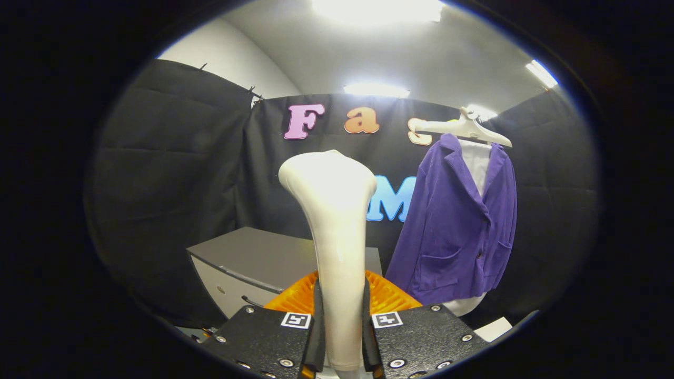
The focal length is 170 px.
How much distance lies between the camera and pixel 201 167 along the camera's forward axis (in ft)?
2.36

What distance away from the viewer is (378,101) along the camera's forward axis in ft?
3.42

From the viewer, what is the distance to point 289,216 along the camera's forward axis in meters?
1.03

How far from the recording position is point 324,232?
120 millimetres

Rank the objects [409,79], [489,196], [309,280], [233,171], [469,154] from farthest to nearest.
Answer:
[409,79] > [233,171] > [469,154] > [489,196] > [309,280]

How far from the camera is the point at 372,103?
104.9 centimetres

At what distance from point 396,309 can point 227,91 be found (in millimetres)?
1381

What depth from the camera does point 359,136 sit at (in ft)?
3.46

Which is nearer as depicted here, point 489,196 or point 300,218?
point 489,196

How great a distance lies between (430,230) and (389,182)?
0.63 m

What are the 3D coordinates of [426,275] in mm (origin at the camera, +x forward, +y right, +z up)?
(414, 249, -268)

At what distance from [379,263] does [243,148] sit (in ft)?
3.66

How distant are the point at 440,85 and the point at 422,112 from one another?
197.1 centimetres

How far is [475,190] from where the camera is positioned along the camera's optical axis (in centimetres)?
37.3

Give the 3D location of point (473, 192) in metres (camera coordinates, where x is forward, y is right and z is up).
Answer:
(0.370, 0.357, 0.013)

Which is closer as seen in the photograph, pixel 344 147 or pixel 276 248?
pixel 276 248

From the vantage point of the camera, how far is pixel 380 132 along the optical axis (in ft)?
3.39

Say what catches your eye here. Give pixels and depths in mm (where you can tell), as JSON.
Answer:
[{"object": "black cloth wall", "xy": [174, 185]}, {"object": "small white sheet", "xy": [493, 329]}, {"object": "white hanger", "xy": [466, 129]}, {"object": "garment steamer", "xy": [337, 237], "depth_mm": 118}]
